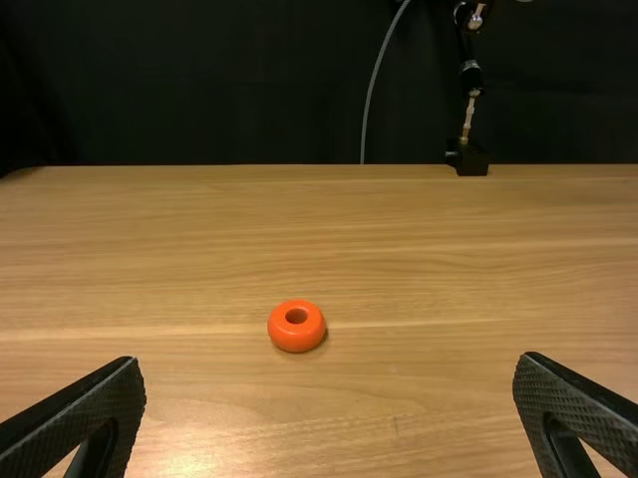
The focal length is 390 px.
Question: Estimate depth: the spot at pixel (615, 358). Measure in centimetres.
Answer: 28.9cm or so.

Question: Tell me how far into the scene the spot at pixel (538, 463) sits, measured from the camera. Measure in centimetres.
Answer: Somewhere near 7.3cm.

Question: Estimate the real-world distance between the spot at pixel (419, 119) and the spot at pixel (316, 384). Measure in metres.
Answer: That's roughly 0.543m.

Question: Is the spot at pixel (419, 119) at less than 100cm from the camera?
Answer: yes

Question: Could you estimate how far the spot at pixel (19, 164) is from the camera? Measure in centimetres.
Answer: 59.2cm from the camera.

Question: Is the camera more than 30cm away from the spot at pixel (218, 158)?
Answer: yes

